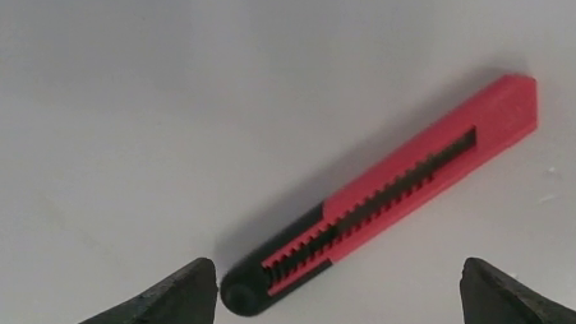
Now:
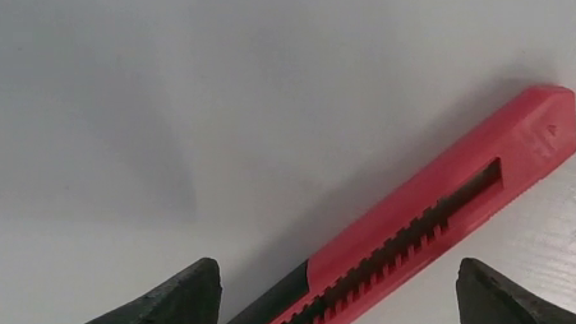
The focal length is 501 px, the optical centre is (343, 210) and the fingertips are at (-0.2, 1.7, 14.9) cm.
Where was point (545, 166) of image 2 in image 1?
[512, 136]
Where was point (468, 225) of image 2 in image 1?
[448, 179]
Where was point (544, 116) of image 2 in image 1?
[513, 98]
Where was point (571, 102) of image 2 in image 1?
[534, 89]
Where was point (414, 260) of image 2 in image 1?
[405, 203]
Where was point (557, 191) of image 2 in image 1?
[525, 162]
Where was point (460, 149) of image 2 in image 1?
[448, 119]
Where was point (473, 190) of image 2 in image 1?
[455, 151]
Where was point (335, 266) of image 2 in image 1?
[344, 200]
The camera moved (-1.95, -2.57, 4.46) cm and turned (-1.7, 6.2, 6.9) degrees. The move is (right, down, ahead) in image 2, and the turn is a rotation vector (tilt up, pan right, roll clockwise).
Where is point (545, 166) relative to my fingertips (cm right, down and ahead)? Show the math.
In image 1: (512, 136)
Lens distortion: small
Corrected for the turn = (512, 136) rotated by (1.7, -6.2, -6.9) degrees = (444, 107)
Parallax in x = 444 - 545 = -101 px
Pixels from centre = 444 - 343 = 101 px
Depth = (focal length * move right - pixels from centre * move ahead) / parallax = (501 * (-1.95) - 101 * 4.46) / (-101) = (-976.95 - 450.46) / (-101) = -1427.41 / (-101) = 14.1 cm
Right of the camera = (x - centre x) * depth / focal length = (545 - 343) * 14.1 / 501 = 5.7 cm
Down from the camera = (y - centre y) * depth / focal length = (166 - 210) * 14.1 / 501 = -1.2 cm
Offset = (right, down, depth) - fingertips = (5.7, -1.2, 14.1) - (-0.2, 1.7, 14.9) = (5.9, -2.9, -0.8) cm
Between the fingers? no
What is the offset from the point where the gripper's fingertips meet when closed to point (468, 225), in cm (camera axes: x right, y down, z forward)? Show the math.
In image 1: (448, 179)
Lens distortion: small
Corrected for the turn = (448, 179) rotated by (1.7, -6.2, -6.9) degrees = (387, 156)
Parallax in x = 387 - 468 = -81 px
Pixels from centre = 387 - 343 = 44 px
Depth = (focal length * move right - pixels from centre * move ahead) / parallax = (501 * (-1.95) - 44 * 4.46) / (-81) = (-976.95 - 196.24) / (-81) = -1173.19 / (-81) = 14.5 cm
Right of the camera = (x - centre x) * depth / focal length = (468 - 343) * 14.5 / 501 = 3.6 cm
Down from the camera = (y - centre y) * depth / focal length = (225 - 210) * 14.5 / 501 = 0.4 cm
Offset = (right, down, depth) - fingertips = (3.6, 0.4, 14.5) - (-0.2, 1.7, 14.9) = (3.8, -1.3, -0.4) cm
Between the fingers? maybe
